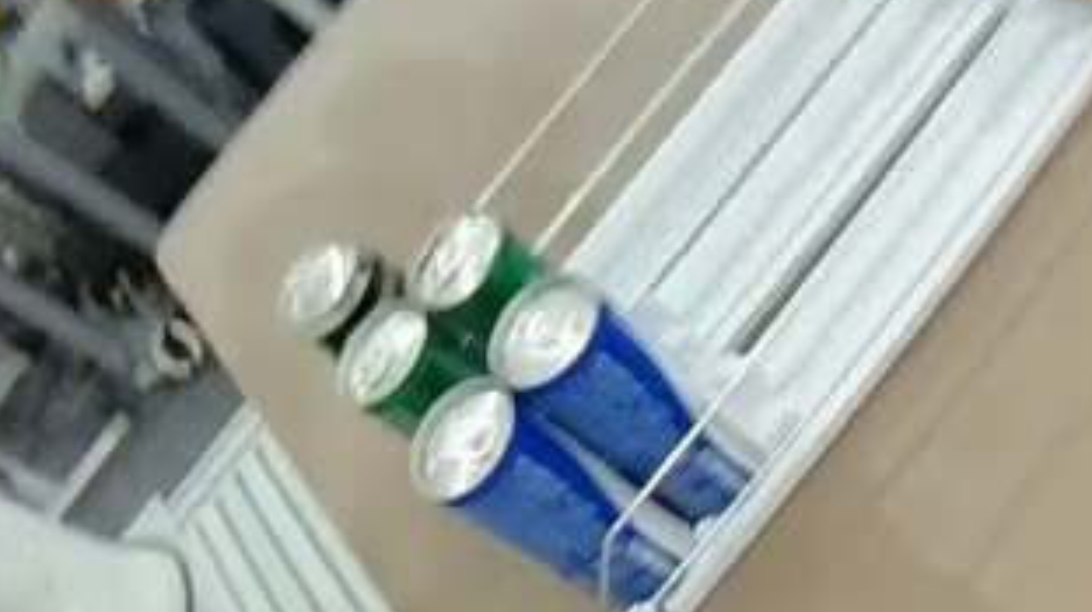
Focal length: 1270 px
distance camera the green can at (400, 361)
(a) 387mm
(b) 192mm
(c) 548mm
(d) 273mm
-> c
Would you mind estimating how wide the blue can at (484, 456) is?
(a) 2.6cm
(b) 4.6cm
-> b
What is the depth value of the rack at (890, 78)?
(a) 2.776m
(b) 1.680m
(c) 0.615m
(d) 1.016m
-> c
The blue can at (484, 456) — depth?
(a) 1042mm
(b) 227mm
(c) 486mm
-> c
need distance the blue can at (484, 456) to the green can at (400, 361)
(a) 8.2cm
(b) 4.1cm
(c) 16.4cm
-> a
